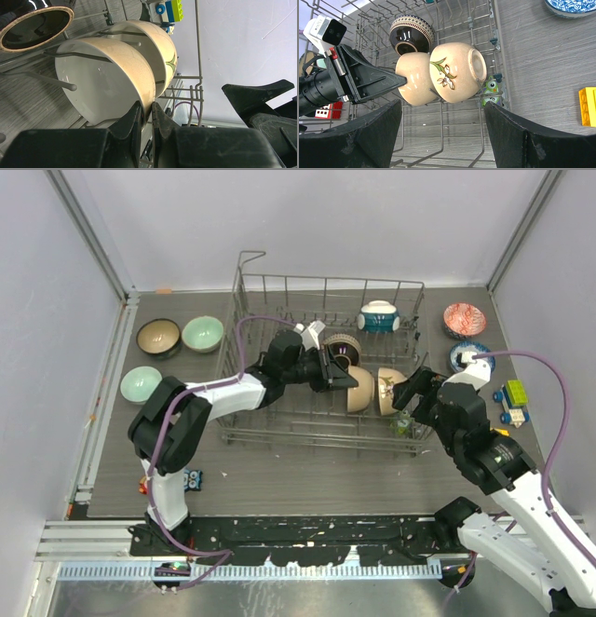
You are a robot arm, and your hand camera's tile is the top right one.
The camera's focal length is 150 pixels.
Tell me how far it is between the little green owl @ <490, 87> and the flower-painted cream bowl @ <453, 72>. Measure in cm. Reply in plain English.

Going straight from the little green owl @ <490, 87> to the flower-painted cream bowl @ <453, 72> covers 12.3 cm.

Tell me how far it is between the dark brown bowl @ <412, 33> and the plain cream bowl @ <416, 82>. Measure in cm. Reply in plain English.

Going straight from the dark brown bowl @ <412, 33> to the plain cream bowl @ <416, 82> covers 12.5 cm.

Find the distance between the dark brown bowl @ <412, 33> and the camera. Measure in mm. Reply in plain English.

The distance between the lens and the dark brown bowl @ <412, 33> is 332 mm.

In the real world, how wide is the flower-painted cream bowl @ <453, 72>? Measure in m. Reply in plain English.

The width of the flower-painted cream bowl @ <453, 72> is 0.100 m.

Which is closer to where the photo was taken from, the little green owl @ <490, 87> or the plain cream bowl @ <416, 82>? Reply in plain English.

Looking at the little green owl @ <490, 87> and the plain cream bowl @ <416, 82>, what sits nearer the lens is the plain cream bowl.

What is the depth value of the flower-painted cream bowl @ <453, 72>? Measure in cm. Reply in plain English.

The camera is separated from the flower-painted cream bowl @ <453, 72> by 24.1 cm.

